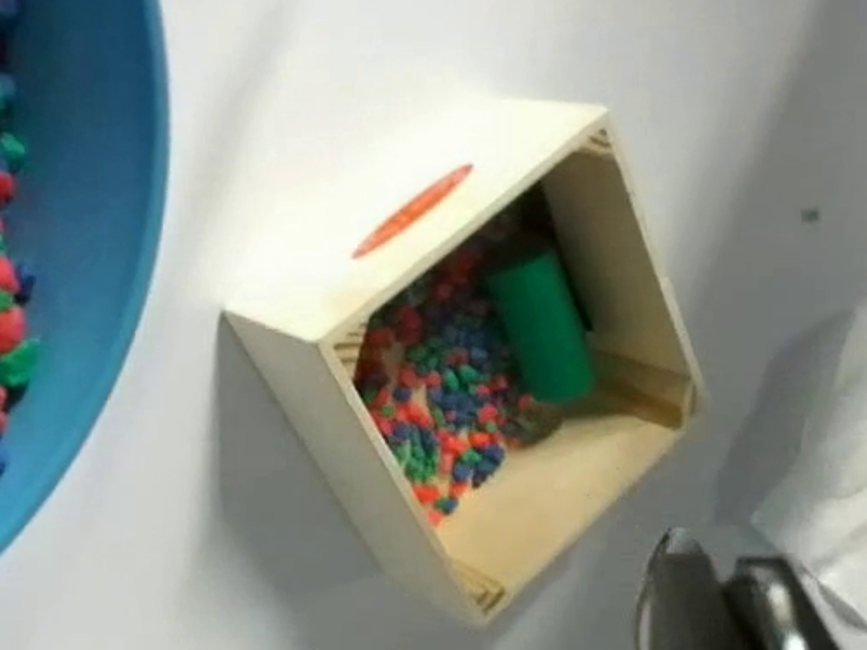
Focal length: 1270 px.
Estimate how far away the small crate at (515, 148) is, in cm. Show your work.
True size ~ 15.2 cm
Edges: (379, 155), (600, 513)
Size in the image = sqrt((600 - 379)**2 + (513 - 155)**2) = 421 px
Depth = focal length * true size / size in the image = 1270 * 15.2 / 421 = 45.9 cm
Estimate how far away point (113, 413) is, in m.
0.41
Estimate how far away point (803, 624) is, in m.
0.15
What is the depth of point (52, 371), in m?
0.20
